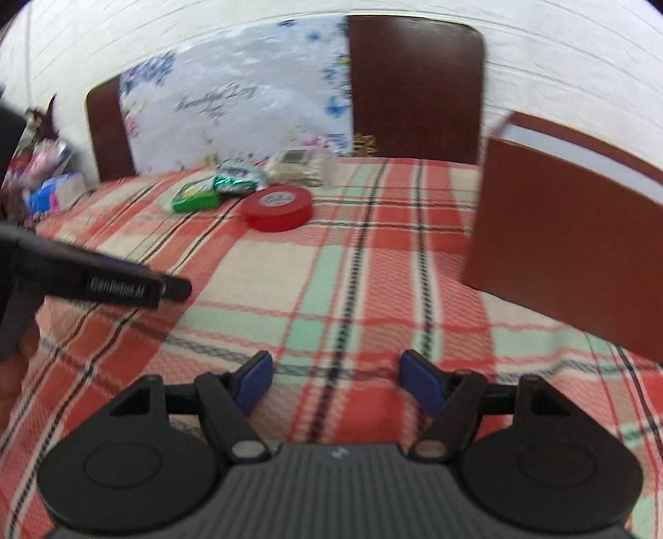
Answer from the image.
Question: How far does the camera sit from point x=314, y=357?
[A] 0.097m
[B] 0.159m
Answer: B

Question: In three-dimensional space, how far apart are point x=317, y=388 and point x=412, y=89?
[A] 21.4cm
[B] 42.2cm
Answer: B

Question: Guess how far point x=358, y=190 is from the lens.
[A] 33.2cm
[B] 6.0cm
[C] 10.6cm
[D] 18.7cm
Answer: A

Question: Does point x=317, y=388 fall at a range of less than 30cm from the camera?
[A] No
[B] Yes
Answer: B

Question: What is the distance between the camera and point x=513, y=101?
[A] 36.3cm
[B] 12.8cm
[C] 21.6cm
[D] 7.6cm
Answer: A

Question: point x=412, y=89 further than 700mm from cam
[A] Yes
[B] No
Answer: B

